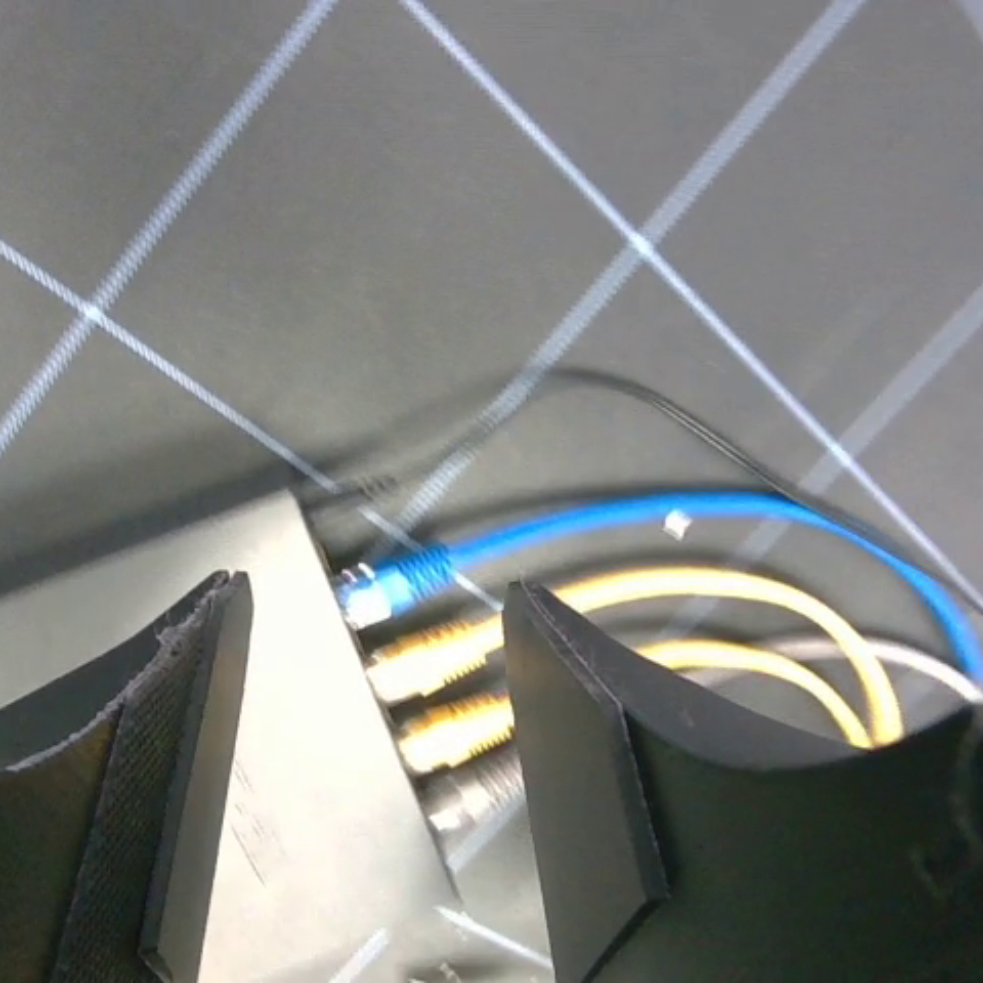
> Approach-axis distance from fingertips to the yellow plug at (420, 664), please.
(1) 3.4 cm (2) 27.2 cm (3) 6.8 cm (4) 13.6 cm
1
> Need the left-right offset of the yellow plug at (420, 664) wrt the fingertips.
1.2 cm to the right
